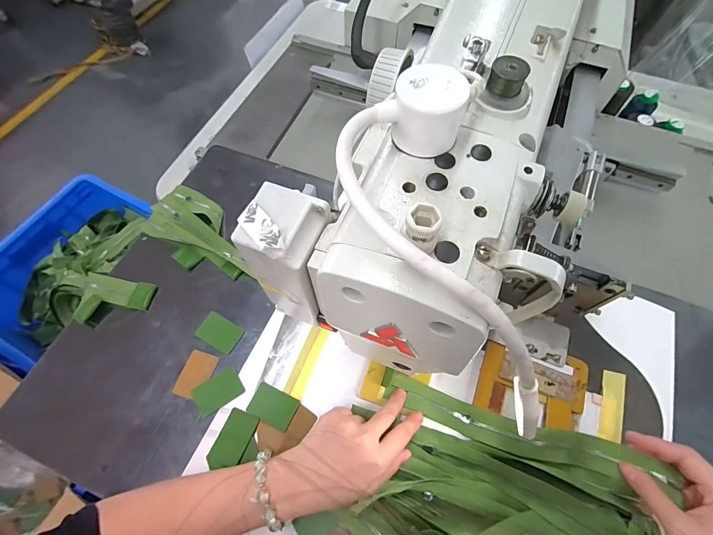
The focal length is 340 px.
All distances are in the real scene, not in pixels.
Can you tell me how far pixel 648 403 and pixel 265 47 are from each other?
1.002 m

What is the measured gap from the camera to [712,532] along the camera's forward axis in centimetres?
27.0

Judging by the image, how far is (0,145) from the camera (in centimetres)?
169.6

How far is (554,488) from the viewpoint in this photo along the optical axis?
33.9 cm

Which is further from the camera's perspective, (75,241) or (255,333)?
(75,241)

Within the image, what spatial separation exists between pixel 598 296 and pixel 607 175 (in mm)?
213

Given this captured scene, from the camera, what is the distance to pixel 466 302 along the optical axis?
158 millimetres

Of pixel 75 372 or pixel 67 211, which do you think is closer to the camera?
pixel 75 372

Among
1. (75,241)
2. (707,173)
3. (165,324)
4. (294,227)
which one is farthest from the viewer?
(75,241)

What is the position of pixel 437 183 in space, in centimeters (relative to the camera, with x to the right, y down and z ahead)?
(4.6, -4.8, 19.4)

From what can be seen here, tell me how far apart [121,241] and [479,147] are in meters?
0.662

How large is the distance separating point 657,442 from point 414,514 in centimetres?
23.5

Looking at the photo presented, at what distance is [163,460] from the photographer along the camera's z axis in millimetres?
358

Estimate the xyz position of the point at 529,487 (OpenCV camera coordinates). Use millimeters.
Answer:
(173, 220, 340)

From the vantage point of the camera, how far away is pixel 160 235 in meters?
0.476

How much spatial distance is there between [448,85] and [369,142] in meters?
0.069

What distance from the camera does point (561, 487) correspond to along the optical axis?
0.339 m

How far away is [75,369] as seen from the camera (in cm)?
39.9

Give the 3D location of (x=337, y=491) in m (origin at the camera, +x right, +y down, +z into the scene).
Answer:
(-0.016, 0.190, 0.288)

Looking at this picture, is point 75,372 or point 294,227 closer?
point 294,227

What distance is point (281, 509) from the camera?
290 mm

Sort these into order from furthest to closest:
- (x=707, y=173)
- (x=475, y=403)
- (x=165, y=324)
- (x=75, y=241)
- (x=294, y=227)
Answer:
(x=75, y=241) → (x=707, y=173) → (x=165, y=324) → (x=475, y=403) → (x=294, y=227)

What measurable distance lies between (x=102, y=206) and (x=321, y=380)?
762 millimetres
